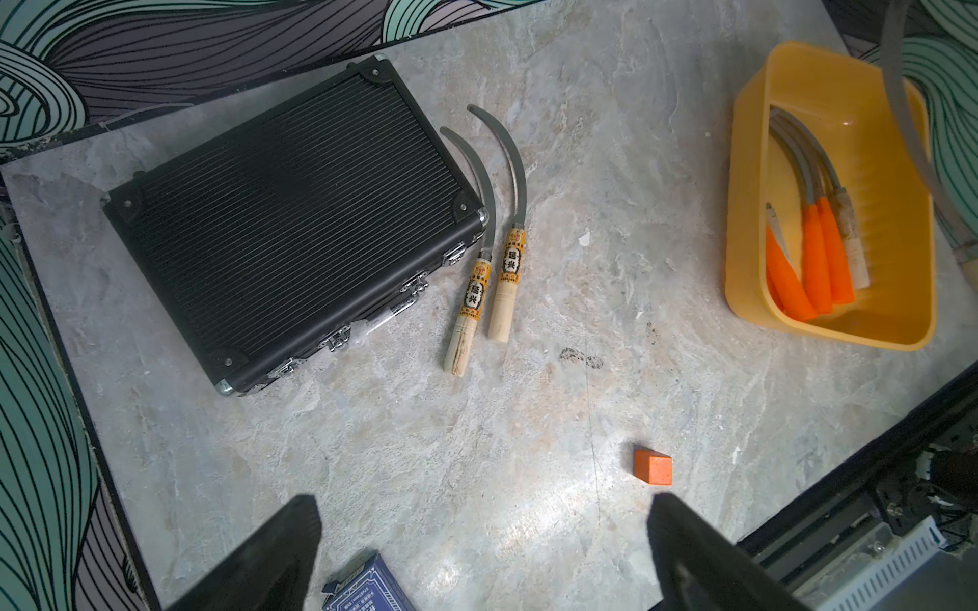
Tell me how to nudge the arm so it's aiming right at the blue box at x=368, y=590. Round it. Reply in plain English. -> Needs 11 centimetres left and 29 centimetres down to point at the blue box at x=368, y=590.
How far are the gripper fingertips from the black ribbed latched case at x=287, y=230? Round it. Tell me briefly. -> I estimate 32 centimetres.
Could you work out how far sideways the hand needs to shift to line up with the small orange cube at x=653, y=465? Round it. Tell me briefly. -> That's 19 centimetres right.
How far in front of the tool tip does the blue box at x=368, y=590 sit along the gripper's pointing direction, ignoring sideways offset? Round it. Tell me briefly. -> The blue box at x=368, y=590: 12 centimetres.
How far away along the pointing direction is the small orange cube at x=653, y=465 from the gripper fingertips? Round it. Tell me briefly. -> 21 centimetres from the fingertips.
